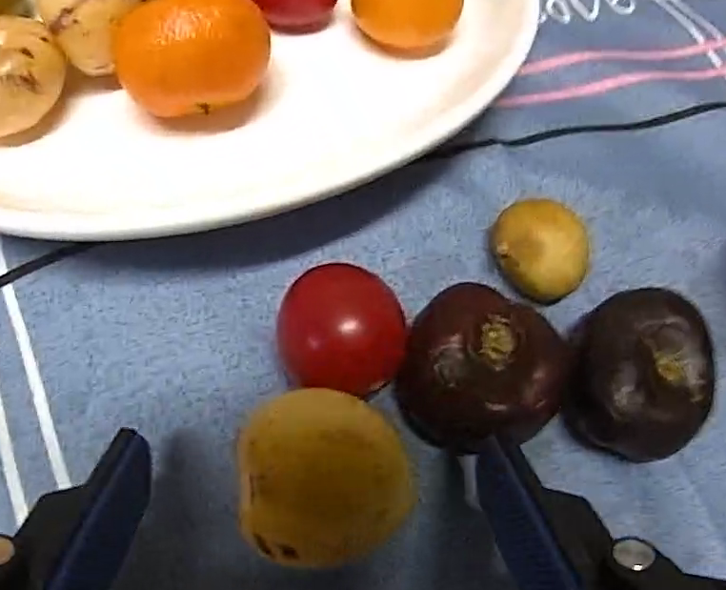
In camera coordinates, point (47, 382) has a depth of 0.137 m.
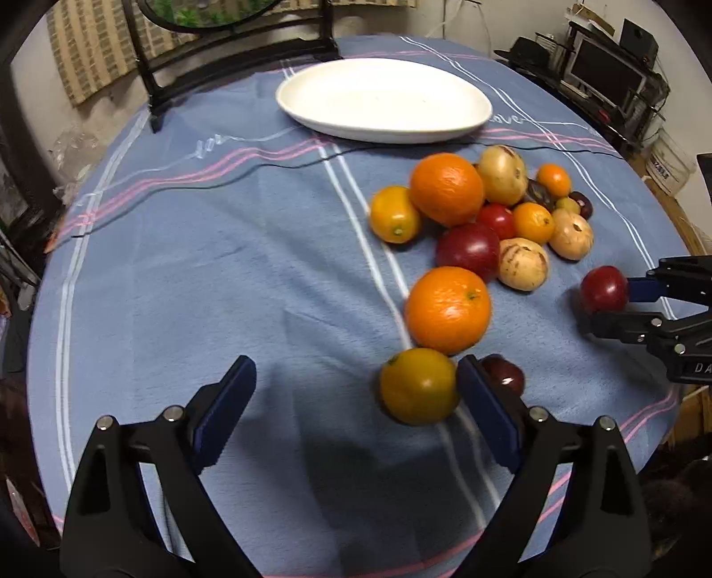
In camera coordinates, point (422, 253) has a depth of 0.180 m.
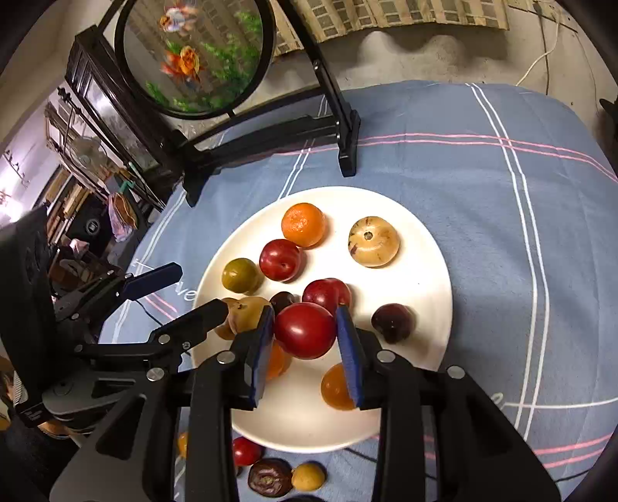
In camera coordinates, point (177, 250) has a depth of 0.383 m.
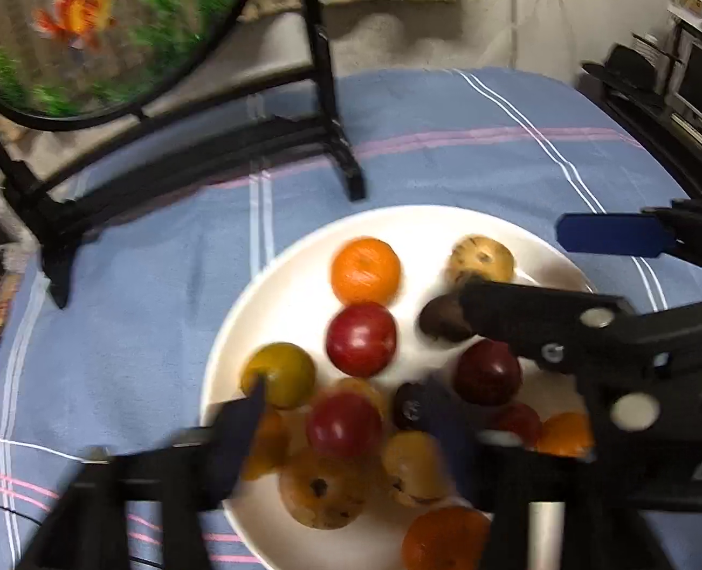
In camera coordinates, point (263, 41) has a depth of 0.694 m.
